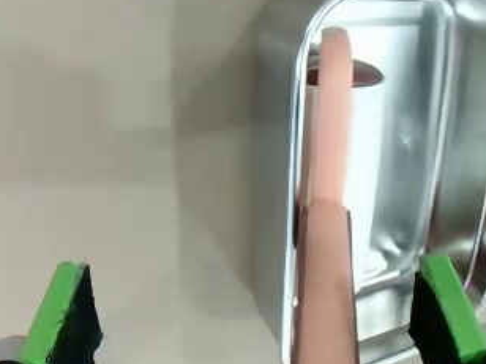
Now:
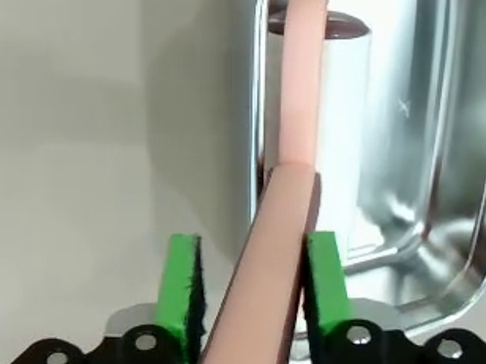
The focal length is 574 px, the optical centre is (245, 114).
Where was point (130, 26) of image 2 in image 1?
[162, 74]
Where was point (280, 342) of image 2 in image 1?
[352, 362]
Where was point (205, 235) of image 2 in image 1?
[227, 267]
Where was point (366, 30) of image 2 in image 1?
[381, 77]
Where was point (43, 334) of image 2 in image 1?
out of view
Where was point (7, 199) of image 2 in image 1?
[42, 241]
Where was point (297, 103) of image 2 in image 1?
[330, 147]
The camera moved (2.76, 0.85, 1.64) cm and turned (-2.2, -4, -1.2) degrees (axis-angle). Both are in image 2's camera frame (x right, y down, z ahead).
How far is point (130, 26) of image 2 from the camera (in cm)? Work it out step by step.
Match in image 1: (162, 74)
Lens distortion: small
Corrected for the turn = (162, 74) rotated by (2.2, 4, 1.2) degrees = (203, 51)
Shift in x = 203 - 130 = 73 px
Pixels from centre = 203 - 245 = -42 px
Depth = (focal length * move right - pixels from centre * move ahead) / shift = (574 * 2.76 - (-42) * 1.64) / 73 = (1584.24 - (-68.88)) / 73 = 1653.12 / 73 = 22.6 cm
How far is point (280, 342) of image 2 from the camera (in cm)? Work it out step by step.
Match in image 1: (352, 362)
Lens distortion: too large to triangulate
Estimated depth ≈ 11.7 cm
